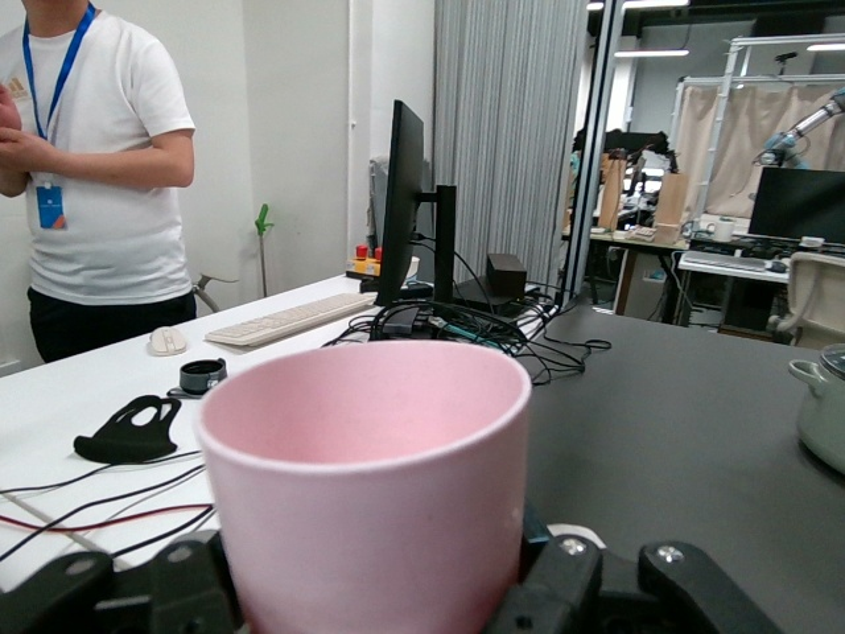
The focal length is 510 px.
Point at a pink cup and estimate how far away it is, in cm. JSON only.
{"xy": [357, 515], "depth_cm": 8.2}
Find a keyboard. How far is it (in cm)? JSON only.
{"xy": [259, 330], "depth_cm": 108.3}
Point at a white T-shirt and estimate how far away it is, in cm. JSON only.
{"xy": [119, 254], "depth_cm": 109.2}
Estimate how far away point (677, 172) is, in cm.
264.7
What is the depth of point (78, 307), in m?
1.115
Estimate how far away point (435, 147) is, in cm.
269.4
